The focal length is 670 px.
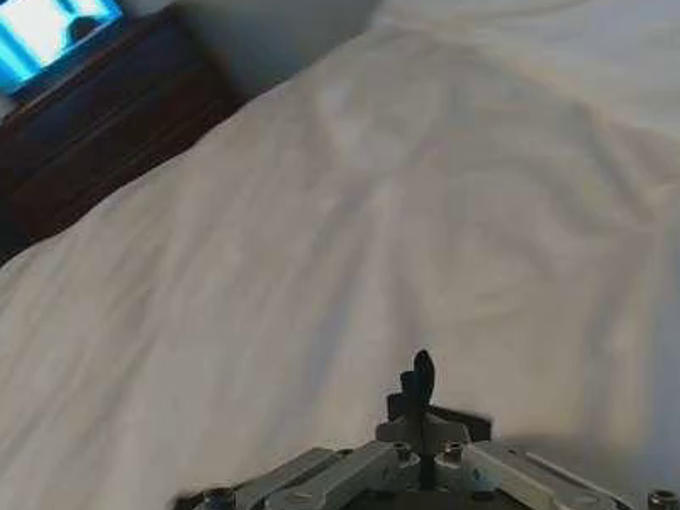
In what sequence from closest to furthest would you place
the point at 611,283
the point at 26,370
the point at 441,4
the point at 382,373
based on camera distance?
1. the point at 611,283
2. the point at 382,373
3. the point at 26,370
4. the point at 441,4

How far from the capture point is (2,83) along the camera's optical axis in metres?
3.216

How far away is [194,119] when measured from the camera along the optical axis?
2.957 meters

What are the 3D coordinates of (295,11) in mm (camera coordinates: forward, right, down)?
(3318, -210, -1195)

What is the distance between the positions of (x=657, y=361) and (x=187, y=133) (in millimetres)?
2838

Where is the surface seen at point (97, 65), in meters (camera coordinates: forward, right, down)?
(2.819, -0.989, -0.778)

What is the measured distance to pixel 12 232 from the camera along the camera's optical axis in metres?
3.303

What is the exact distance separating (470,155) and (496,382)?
29.3 centimetres

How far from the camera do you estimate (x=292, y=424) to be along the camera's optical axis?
465 millimetres

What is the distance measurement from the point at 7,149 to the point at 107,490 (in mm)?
2738

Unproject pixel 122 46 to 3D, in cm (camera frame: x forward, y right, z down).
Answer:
(280.4, -88.1, -85.1)

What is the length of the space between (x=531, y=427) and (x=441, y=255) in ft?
0.673

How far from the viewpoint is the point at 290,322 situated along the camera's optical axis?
1.853 ft

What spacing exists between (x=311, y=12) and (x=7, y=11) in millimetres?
1371

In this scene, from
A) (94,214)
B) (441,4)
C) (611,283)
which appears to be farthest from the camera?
(94,214)

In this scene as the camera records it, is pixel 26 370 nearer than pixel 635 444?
No

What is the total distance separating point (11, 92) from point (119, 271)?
269.5 centimetres

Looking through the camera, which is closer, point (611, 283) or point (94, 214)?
point (611, 283)

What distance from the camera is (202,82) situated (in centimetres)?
290.5

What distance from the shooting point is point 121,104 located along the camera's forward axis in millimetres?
2891

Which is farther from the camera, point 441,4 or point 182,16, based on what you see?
point 182,16

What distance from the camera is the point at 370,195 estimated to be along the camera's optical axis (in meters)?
0.670

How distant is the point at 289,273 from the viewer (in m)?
0.632
